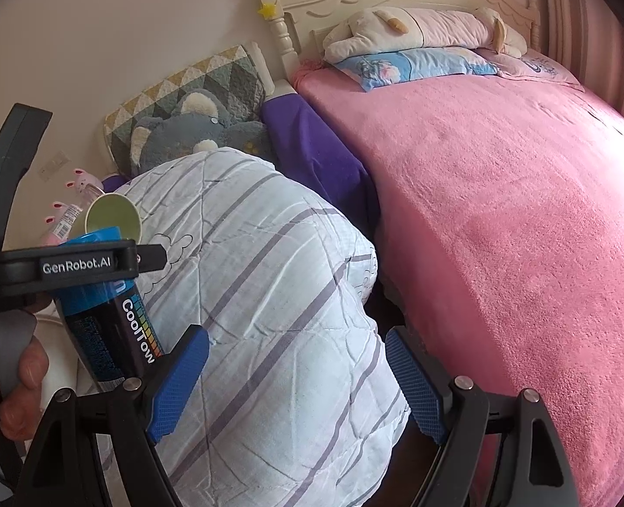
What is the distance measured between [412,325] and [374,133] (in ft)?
1.412

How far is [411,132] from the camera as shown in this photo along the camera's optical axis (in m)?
0.537

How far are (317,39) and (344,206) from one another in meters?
0.876

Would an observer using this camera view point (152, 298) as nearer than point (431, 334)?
Yes

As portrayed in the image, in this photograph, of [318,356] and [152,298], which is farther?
[152,298]

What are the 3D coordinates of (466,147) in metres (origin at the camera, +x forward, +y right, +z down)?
(0.469, 0.329, -0.224)

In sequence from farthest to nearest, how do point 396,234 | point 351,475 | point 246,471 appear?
point 396,234
point 351,475
point 246,471

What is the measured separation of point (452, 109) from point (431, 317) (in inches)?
21.29

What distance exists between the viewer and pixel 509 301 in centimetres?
28.3

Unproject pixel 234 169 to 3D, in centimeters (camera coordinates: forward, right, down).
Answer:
(30.6, -9.3, -10.2)

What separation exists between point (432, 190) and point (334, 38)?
2.646ft

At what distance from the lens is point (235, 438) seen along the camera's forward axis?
0.129 m

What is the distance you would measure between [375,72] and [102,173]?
1.236m

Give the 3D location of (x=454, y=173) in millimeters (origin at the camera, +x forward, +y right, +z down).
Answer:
(438, 269, -150)

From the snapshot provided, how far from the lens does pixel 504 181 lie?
396mm

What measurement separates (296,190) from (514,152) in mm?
514

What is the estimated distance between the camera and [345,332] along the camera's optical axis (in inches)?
7.12

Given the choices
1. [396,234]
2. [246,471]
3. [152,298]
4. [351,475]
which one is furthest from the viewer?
[396,234]

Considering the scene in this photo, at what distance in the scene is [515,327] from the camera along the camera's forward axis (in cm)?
26.3

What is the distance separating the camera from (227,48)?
0.836 m

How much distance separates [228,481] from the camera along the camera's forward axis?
11.1 centimetres

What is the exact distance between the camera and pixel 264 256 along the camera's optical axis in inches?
8.28

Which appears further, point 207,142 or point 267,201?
point 207,142
